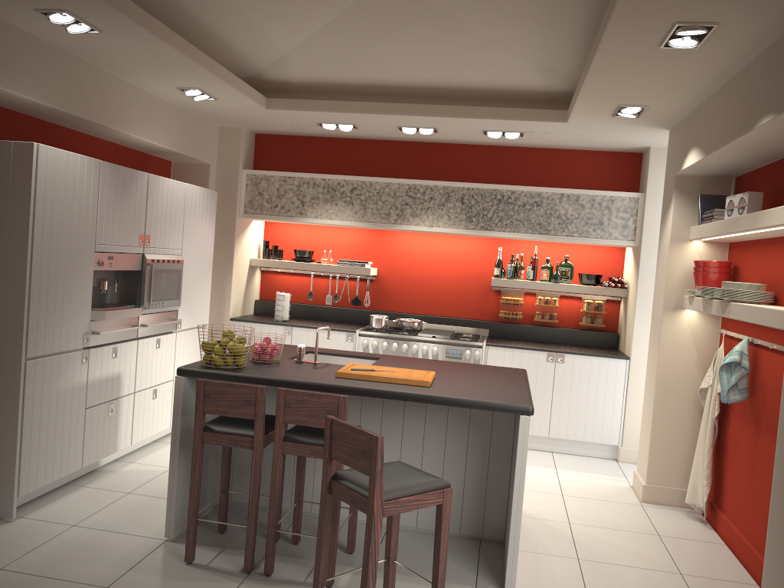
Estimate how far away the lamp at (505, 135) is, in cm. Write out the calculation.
Endpoints: (484, 134), (522, 135)
Actual size: about 35.5 cm
Apparent size = sqrt((522 - 484)^2 + (135 - 134)^2) = 38 px
Focal length: about 680 px
Distance from the camera = focal length * actual size / apparent size = 680 * 35.5 / 38 = 635.3 cm
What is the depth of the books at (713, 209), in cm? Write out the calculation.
Endpoints: (712, 194), (712, 221)
Actual size: about 20.4 cm
Apparent size = 221 - 194 = 27 px
Distance from the camera = focal length * actual size / apparent size = 680 * 20.4 / 27 = 513.8 cm
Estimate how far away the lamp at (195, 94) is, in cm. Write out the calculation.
Endpoints: (179, 88), (215, 99)
Actual size: about 31.7 cm
Apparent size = sqrt((215 - 179)^2 + (99 - 88)^2) = 38 px
Distance from the camera = focal length * actual size / apparent size = 680 * 31.7 / 38 = 567.3 cm
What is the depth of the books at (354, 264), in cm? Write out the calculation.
Endpoints: (337, 262), (371, 264)
Actual size: about 37.6 cm
Apparent size = sqrt((371 - 337)^2 + (264 - 262)^2) = 34 px
Distance from the camera = focal length * actual size / apparent size = 680 * 37.6 / 34 = 752.0 cm
